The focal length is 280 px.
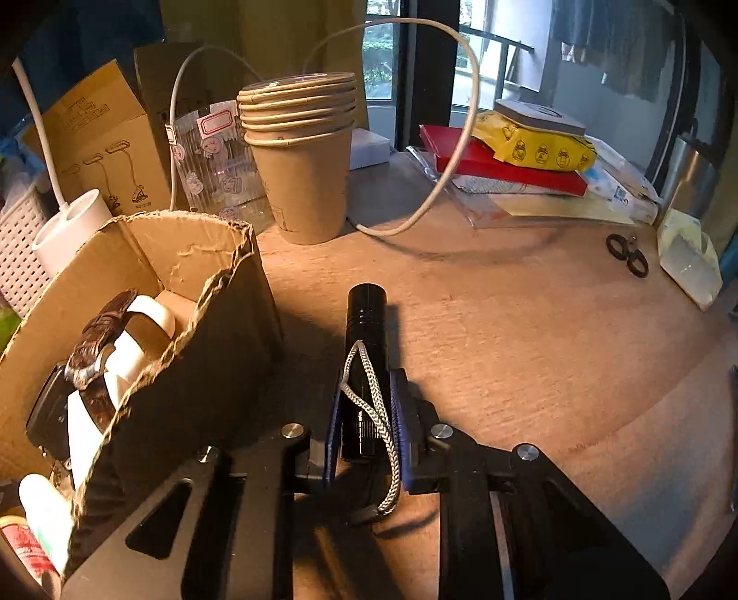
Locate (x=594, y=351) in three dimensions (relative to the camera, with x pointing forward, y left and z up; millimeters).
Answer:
(135, -144, -31)

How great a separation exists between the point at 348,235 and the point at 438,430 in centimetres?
15.8

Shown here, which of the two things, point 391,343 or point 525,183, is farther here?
point 525,183

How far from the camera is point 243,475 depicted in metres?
0.062

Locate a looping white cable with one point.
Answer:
(438, 184)

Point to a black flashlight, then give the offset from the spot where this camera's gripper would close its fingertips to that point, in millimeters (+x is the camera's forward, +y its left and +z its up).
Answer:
(366,314), offset (7, 0, 31)

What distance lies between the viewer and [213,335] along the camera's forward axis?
8.2 centimetres

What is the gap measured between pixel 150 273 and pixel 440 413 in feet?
0.644

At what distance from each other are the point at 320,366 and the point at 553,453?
4.96 inches

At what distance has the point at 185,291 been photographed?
6.02 inches

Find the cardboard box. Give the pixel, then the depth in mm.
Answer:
(199, 258), 124 mm

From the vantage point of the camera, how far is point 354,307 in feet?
0.462

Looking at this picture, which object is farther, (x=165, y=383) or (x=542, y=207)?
(x=542, y=207)

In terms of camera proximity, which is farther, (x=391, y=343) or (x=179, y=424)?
(x=391, y=343)

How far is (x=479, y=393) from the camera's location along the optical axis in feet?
0.412

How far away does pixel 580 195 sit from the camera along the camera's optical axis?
23.2 cm

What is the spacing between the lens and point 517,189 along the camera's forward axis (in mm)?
239

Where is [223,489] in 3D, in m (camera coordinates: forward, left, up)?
(0.056, 0.037, -0.049)

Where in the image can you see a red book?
(507, 166)

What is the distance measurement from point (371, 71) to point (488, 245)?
2.659 metres

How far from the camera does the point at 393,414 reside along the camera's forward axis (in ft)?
0.320
